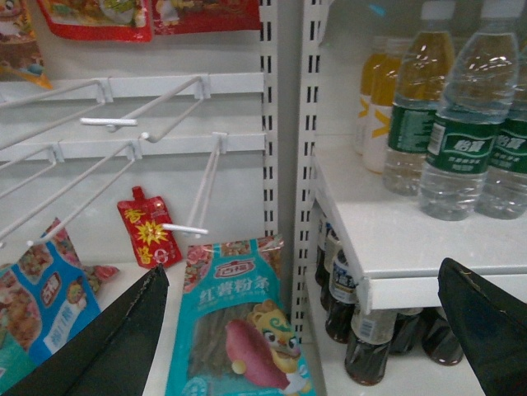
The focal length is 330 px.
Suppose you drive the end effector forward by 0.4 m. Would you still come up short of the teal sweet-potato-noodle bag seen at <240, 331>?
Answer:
no
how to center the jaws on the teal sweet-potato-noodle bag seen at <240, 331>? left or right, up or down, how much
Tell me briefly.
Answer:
Approximately 0.051 m to the left and 0.336 m down.
